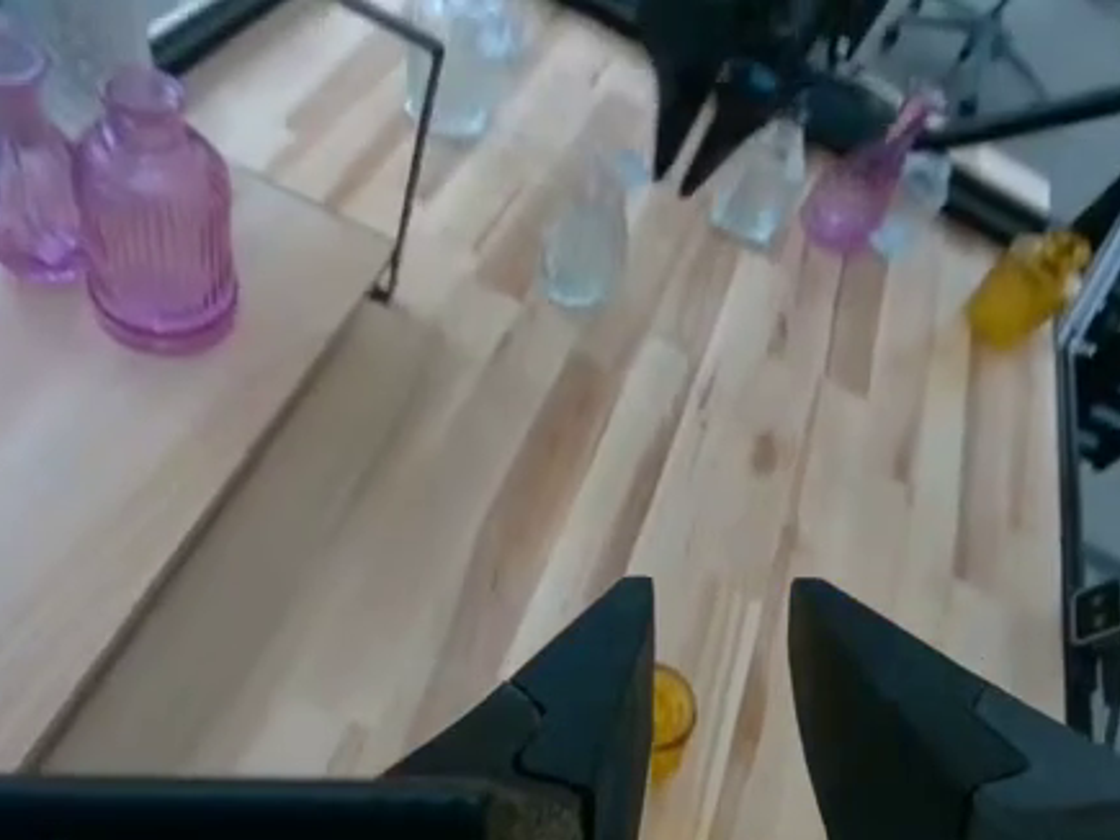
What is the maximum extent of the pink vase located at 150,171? It's 13cm long.
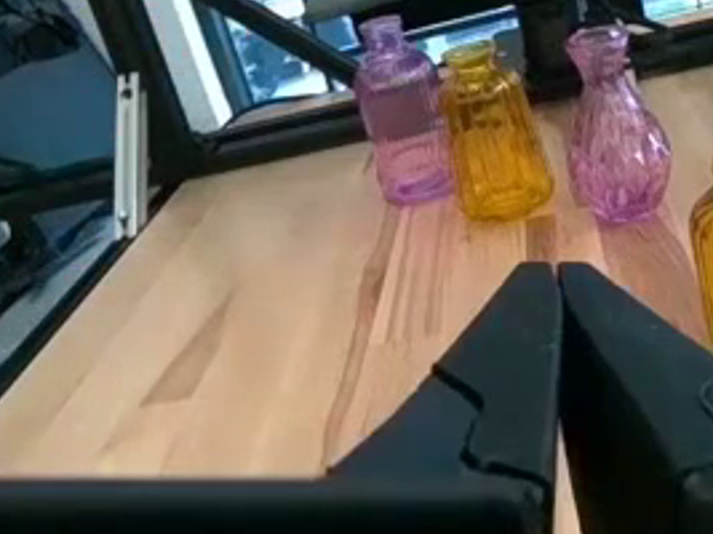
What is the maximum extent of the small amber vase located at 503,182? It's 11cm long.
